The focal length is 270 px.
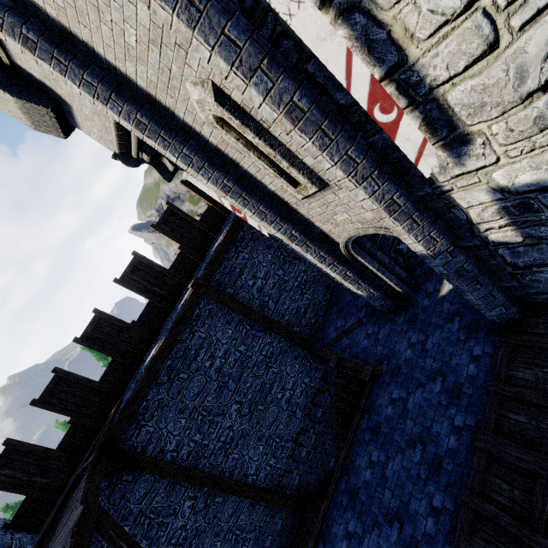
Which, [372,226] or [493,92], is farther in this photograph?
[372,226]

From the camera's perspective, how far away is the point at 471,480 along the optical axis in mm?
4848

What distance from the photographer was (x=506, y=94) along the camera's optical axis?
270 centimetres

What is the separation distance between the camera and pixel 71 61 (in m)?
4.74

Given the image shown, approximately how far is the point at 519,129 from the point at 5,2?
760 cm

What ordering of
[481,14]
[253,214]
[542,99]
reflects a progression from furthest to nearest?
[253,214]
[542,99]
[481,14]

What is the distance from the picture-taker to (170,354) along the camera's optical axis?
8336mm

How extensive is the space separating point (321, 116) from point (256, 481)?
10.9m

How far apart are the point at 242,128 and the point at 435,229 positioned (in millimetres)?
3533

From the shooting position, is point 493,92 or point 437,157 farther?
point 437,157

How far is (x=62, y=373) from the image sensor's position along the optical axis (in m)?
7.89

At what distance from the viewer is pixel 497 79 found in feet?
8.61

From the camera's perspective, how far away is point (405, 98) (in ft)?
10.4

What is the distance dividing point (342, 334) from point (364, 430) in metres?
3.12

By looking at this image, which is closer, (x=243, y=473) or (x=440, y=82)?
(x=440, y=82)

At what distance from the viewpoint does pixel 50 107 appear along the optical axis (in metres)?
5.86

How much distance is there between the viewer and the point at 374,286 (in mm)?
7758

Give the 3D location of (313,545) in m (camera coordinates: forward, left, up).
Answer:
(6.44, -0.94, -6.39)

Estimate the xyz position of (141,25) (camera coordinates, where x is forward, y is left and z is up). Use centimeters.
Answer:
(383, 185, 348)

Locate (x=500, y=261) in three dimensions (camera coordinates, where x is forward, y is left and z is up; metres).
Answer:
(4.89, -4.04, 0.22)

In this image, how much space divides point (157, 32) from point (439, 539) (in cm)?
927

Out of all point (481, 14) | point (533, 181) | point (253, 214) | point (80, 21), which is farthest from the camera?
point (253, 214)

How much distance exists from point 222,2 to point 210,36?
330 millimetres
